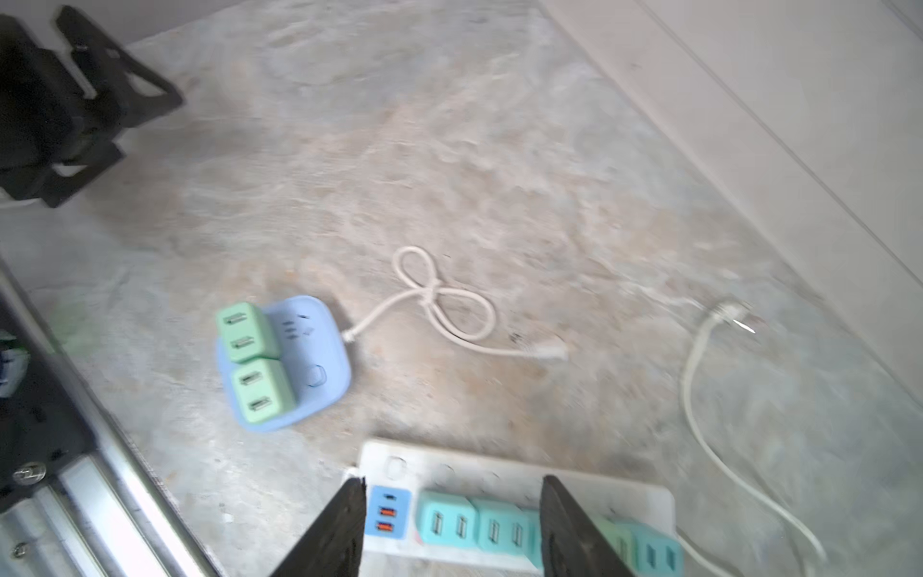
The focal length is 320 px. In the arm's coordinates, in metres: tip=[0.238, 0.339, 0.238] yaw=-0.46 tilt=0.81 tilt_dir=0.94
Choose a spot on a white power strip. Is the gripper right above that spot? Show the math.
White power strip: at (499, 469)
Where the gripper would land: (408, 446)
Error right in the image ≈ 0.084 m
Error up in the image ≈ -0.019 m
Image right, in the arm's axes = (cos(yaw), sin(yaw)) = (cos(-0.46), sin(-0.46)) = (0.896, -0.444)
Image up, in the arm's axes = (-sin(yaw), cos(yaw)) = (0.444, 0.896)
Move = error right × image right + error up × image up = 0.084 × (0.896, -0.444) + (-0.019) × (0.444, 0.896) = (0.067, -0.054) m
Goal = tip + move = (0.238, 0.339) + (0.067, -0.054) = (0.305, 0.285) m
Distance to move = √(0.067² + (-0.054)²) = 0.086 m
Lined up (within 0.02 m)? 0.086 ≥ 0.02, so no
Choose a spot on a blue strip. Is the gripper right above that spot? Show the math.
Blue strip: at (320, 344)
Where the gripper would land: (408, 446)
Error right in the image ≈ -0.083 m
Error up in the image ≈ 0.080 m
Image right, in the arm's axes = (cos(yaw), sin(yaw)) = (cos(-0.46), sin(-0.46)) = (0.896, -0.444)
Image up, in the arm's axes = (-sin(yaw), cos(yaw)) = (0.444, 0.896)
Move = error right × image right + error up × image up = -0.083 × (0.896, -0.444) + 0.080 × (0.444, 0.896) = (-0.039, 0.109) m
Goal = tip + move = (0.238, 0.339) + (-0.039, 0.109) = (0.199, 0.448) m
Distance to move = √((-0.039)² + 0.109²) = 0.116 m
Lined up (within 0.02 m)? 0.116 ≥ 0.02, so no
